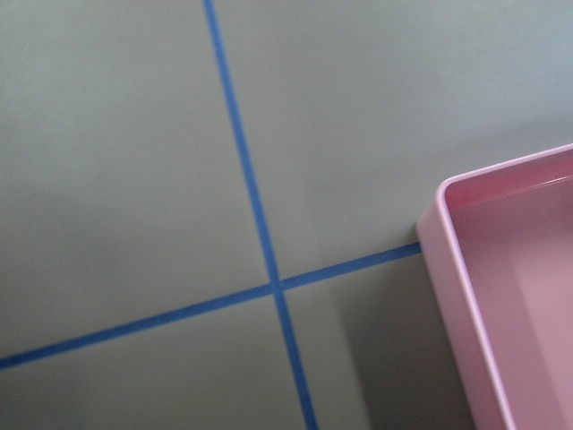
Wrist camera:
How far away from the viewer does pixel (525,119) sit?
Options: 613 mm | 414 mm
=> 414 mm
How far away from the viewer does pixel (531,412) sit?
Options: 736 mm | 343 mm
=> 343 mm
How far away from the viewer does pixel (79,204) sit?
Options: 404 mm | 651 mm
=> 404 mm
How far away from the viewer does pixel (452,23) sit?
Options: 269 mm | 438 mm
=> 438 mm
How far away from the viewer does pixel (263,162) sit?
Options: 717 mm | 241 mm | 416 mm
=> 416 mm
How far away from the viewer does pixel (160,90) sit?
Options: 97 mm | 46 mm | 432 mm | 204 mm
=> 432 mm
